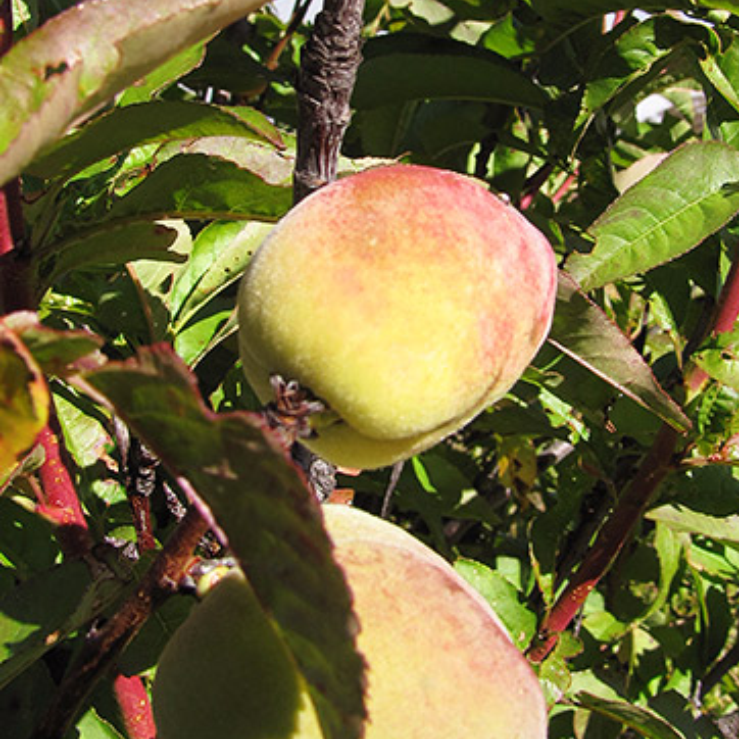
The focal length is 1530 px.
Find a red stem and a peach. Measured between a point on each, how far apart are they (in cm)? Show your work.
Red stem: pixel (609, 542), depth ≈ 35.4 cm
Peach: pixel (411, 731), depth ≈ 21.9 cm
Offset across the image ≈ 4.5 cm
Depth offset = 35.4 − 21.9 = 13.5 cm
Straight-line distance = √(offset across the image² + depth offset²) = √(4.5² + 13.5²) = 14.2 cm
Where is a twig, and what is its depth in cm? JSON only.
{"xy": [103, 656], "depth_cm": 23.4}
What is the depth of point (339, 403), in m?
0.22
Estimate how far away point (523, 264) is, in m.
0.24
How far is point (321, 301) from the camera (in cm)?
22.1
